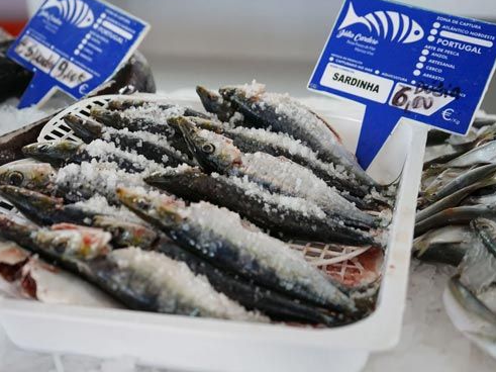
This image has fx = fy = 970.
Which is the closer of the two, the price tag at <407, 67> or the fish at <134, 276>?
The fish
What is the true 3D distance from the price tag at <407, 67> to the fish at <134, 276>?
28.5 cm
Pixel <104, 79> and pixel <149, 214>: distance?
29.3 cm
